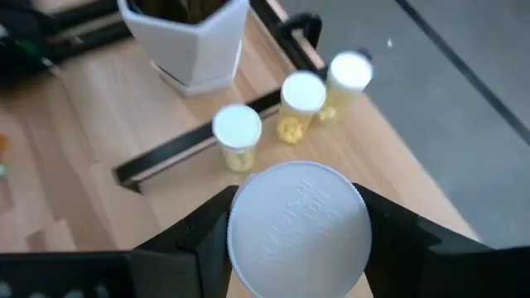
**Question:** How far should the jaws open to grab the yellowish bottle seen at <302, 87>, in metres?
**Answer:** 0.022 metres

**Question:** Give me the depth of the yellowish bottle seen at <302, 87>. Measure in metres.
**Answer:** 0.161 metres

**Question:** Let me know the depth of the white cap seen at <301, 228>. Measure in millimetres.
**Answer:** 80 millimetres

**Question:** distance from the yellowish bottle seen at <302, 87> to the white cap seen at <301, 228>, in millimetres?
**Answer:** 102 millimetres

